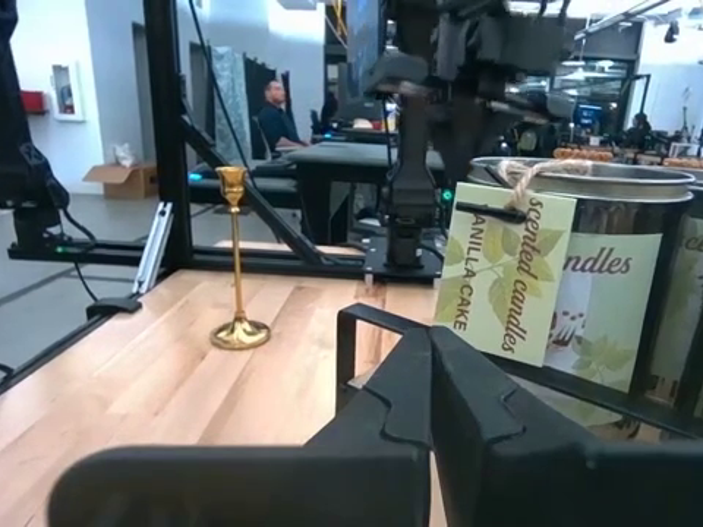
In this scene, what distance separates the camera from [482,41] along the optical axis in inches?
13.95

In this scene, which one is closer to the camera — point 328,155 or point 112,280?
point 112,280

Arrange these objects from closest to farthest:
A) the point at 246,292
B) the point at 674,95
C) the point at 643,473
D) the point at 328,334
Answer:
the point at 643,473 → the point at 328,334 → the point at 246,292 → the point at 674,95

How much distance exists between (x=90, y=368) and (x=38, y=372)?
45 millimetres

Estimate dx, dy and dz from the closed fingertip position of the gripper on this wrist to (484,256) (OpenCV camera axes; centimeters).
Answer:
(2.3, -2.1, 3.5)

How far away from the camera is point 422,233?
808 mm

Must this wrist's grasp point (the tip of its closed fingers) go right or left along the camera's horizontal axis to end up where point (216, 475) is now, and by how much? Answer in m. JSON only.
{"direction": "left", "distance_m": 0.028}

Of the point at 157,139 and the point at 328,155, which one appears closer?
the point at 157,139

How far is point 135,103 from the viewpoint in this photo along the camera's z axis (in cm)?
532.0

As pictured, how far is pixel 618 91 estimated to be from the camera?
15.412 feet

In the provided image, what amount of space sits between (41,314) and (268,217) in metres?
2.23

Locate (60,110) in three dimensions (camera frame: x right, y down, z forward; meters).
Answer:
(-2.880, -1.522, 4.897)

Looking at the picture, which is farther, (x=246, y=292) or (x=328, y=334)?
(x=246, y=292)

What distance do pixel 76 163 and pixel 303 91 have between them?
248.3 cm

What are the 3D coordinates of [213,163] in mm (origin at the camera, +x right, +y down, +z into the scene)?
(-207, -151, 732)

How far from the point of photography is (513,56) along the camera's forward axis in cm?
33.9

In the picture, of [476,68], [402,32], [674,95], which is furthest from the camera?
[674,95]

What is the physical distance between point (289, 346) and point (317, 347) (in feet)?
0.10

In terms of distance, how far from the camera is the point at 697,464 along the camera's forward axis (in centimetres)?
3.3

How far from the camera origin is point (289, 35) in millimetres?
5276

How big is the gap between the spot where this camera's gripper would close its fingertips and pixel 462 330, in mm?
43

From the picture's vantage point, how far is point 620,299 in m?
0.14

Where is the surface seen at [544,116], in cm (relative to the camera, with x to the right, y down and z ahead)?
(16.7, -12.8, 40.0)

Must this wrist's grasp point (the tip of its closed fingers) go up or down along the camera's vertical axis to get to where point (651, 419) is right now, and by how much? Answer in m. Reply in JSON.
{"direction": "down", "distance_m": 0.023}

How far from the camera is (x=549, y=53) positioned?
33.2 cm

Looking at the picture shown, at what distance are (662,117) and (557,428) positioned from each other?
5766 millimetres

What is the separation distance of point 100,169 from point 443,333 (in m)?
5.62
